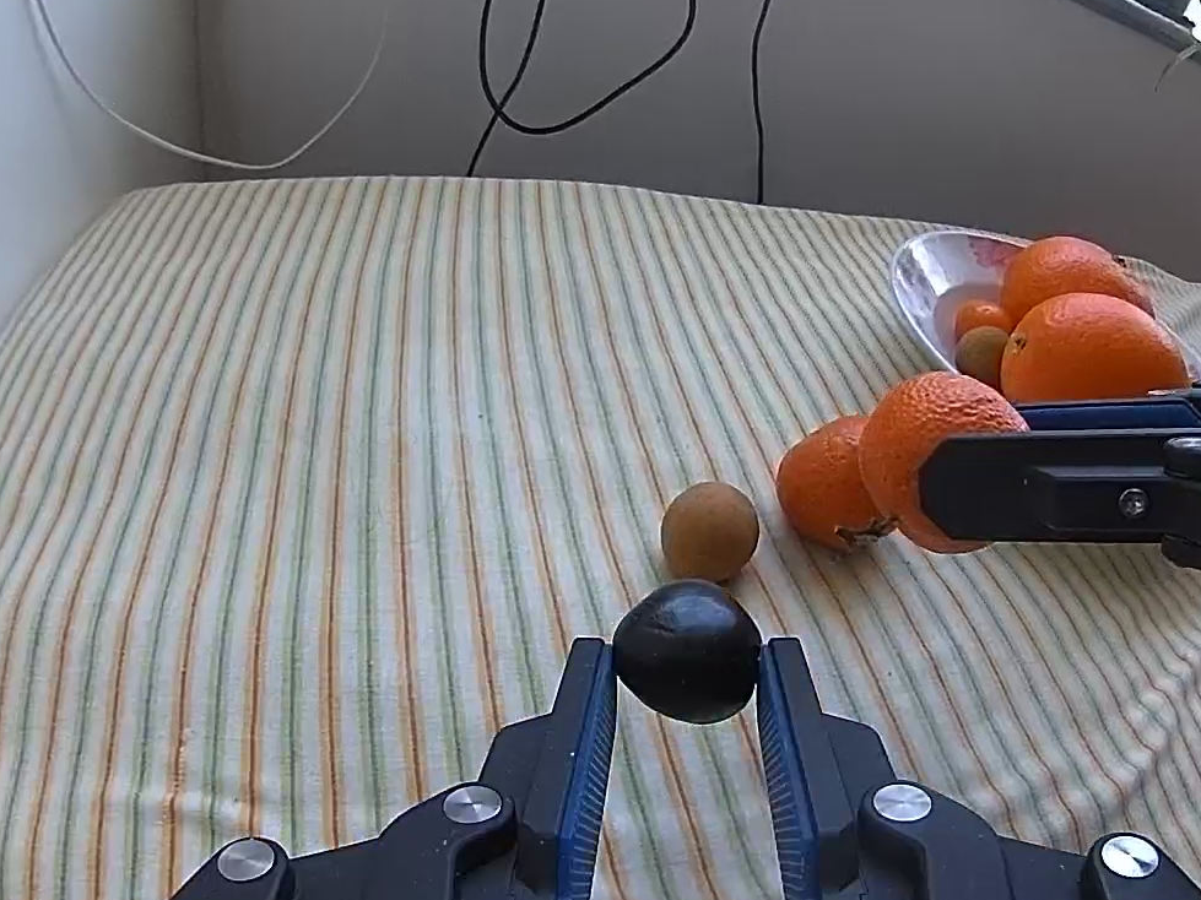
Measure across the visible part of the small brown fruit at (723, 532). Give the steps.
Physical size ~ 2.5 cm
Edge pixels: (661, 532), (758, 532)
Size in pixels = 758 - 661 = 97 px
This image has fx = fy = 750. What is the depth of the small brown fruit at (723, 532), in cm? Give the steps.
Distance = focal length * physical size / size in pixels = 750 * 2.5 / 97 = 19.3 cm
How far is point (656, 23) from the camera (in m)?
0.418
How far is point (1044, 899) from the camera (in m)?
0.064
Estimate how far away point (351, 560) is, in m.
0.174
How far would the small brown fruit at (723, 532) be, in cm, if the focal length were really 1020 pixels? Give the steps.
Distance = focal length * physical size / size in pixels = 1020 * 2.5 / 97 = 26.3 cm
